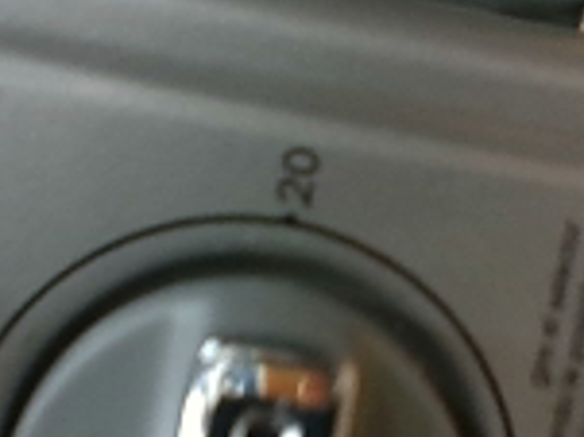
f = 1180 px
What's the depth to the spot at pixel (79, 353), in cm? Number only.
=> 8.5
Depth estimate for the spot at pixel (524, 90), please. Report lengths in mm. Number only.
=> 88
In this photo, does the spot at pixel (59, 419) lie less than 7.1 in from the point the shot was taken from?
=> yes
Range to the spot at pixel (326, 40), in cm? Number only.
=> 8.7
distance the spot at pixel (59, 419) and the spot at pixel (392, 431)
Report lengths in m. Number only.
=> 0.024
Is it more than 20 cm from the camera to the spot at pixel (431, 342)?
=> no
